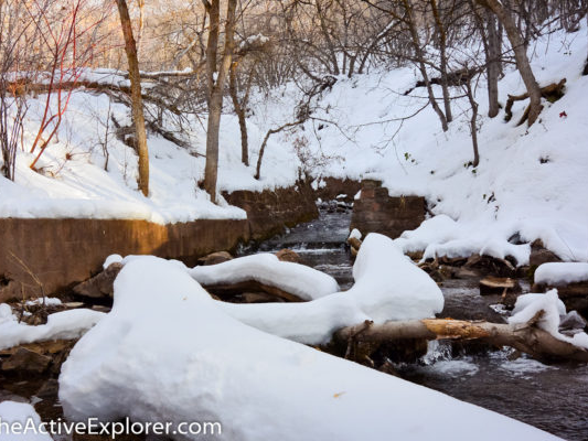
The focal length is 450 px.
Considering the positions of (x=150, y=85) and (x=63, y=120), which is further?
(x=150, y=85)

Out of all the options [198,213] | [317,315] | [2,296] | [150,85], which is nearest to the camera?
[317,315]

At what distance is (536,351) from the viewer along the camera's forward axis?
2559 millimetres

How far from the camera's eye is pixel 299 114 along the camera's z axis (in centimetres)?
1906

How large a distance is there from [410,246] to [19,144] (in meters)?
7.08

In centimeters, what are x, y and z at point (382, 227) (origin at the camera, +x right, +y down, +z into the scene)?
(226, 18, 1154)

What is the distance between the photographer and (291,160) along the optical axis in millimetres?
15768

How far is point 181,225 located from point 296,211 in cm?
611

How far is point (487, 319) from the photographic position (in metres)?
4.60

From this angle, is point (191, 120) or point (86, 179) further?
point (191, 120)

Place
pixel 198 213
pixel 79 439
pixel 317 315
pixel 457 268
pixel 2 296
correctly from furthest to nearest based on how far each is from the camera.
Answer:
1. pixel 198 213
2. pixel 457 268
3. pixel 2 296
4. pixel 317 315
5. pixel 79 439

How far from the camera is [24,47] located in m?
6.12

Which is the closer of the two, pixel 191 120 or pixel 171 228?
pixel 171 228

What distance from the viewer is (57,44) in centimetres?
708

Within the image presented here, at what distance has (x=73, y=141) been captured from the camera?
933 cm

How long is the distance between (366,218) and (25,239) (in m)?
8.16

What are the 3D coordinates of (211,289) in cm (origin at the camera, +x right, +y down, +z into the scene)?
(-102, 85, 557)

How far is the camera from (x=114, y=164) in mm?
9661

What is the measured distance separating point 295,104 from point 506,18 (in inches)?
616

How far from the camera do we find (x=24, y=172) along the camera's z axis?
6.64 m

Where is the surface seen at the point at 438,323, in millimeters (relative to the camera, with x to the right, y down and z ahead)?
(954, 681, 2976)

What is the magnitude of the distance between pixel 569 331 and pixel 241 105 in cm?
1125

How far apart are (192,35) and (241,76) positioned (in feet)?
20.7
